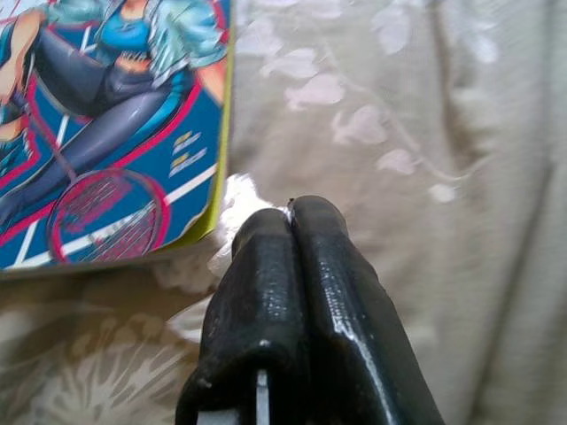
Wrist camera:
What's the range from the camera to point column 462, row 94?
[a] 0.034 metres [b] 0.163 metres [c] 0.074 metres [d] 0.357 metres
[b] 0.163 metres

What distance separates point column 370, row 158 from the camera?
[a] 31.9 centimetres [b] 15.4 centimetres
[b] 15.4 centimetres

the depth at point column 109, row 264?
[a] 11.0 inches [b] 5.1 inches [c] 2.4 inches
[b] 5.1 inches

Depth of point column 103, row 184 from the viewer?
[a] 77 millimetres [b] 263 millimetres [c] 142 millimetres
[c] 142 millimetres

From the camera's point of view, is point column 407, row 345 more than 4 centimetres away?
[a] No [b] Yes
[b] Yes

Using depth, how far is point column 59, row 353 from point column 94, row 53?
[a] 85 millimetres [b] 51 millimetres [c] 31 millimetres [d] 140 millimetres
[d] 140 millimetres

